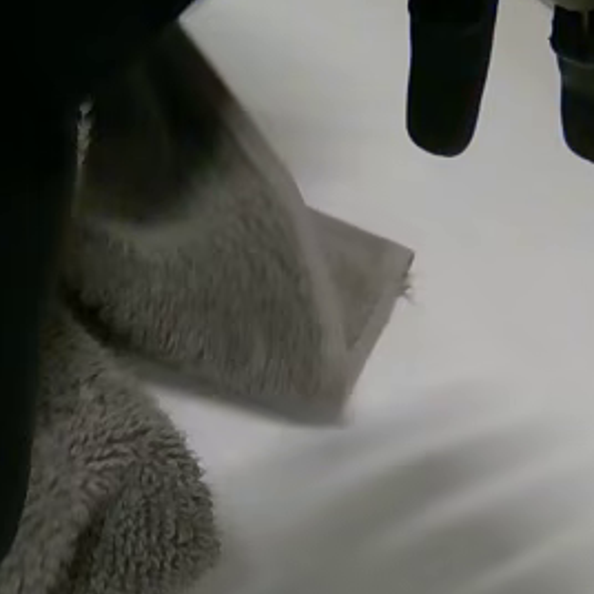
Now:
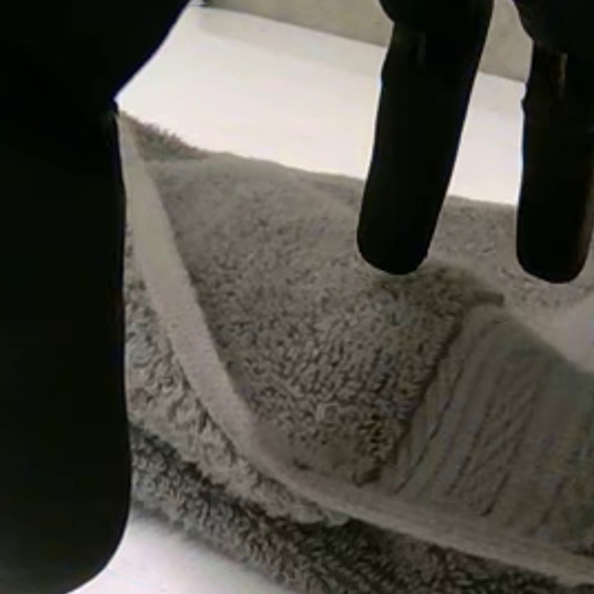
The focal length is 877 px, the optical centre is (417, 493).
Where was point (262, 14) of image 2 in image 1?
out of view
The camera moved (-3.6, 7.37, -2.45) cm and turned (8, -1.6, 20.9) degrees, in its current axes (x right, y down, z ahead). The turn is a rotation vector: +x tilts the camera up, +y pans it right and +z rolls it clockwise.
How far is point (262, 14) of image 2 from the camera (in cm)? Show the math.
Match in image 1: out of view, so can't triangulate
Depth ~ 89.9 cm
